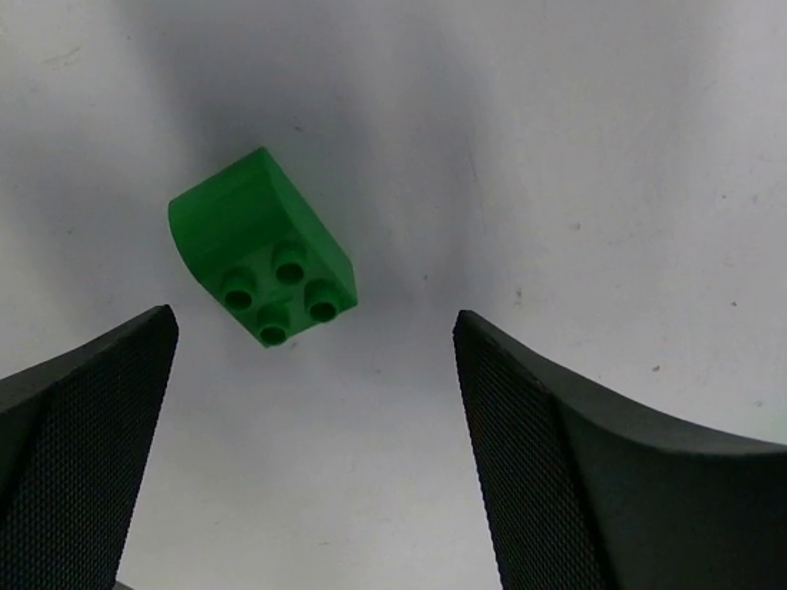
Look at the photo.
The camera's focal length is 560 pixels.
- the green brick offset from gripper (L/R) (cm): left by 1.3
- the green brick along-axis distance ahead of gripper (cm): 1.1
